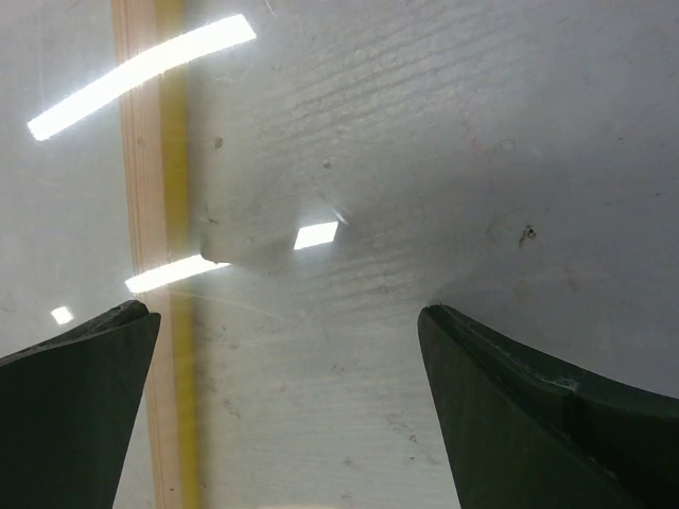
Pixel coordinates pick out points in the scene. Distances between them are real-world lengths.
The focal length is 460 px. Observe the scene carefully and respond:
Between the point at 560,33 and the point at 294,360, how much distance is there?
0.459 ft

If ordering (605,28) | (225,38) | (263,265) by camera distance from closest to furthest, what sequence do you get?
(605,28) → (225,38) → (263,265)

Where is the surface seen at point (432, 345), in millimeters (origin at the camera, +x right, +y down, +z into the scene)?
(27, 27, 141)

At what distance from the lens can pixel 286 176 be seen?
0.16m

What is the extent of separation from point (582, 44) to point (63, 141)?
0.20 meters

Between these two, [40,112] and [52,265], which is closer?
[40,112]

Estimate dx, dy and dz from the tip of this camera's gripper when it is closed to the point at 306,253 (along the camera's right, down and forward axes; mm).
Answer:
(5, -18, 18)

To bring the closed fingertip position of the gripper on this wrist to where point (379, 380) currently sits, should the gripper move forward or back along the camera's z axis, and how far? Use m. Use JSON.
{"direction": "forward", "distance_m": 0.027}

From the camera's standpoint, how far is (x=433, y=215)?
145 millimetres

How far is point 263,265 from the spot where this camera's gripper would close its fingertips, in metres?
0.03

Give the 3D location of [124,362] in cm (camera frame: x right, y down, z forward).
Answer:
(-5.8, 2.9, 11.9)

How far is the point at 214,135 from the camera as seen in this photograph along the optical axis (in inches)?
6.40

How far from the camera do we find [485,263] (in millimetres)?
144

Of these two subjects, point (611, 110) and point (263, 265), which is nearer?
point (611, 110)

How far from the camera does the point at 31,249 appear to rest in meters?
0.23

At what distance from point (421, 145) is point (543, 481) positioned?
92 mm

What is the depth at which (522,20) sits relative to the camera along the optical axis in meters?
0.12

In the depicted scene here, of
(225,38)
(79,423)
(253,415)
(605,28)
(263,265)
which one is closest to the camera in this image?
(79,423)

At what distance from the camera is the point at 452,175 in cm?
13.8

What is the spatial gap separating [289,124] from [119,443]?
0.353 feet

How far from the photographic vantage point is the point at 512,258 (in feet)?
0.46

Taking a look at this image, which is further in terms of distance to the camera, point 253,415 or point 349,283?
point 253,415

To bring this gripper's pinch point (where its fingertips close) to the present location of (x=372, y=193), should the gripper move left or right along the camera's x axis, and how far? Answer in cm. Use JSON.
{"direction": "right", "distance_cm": 2.8}

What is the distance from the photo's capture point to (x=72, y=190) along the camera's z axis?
0.20 m

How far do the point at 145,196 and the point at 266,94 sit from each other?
7.2 cm

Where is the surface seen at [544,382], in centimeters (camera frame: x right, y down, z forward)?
(3.6, 2.3, 8.5)

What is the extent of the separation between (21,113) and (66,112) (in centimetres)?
3.0
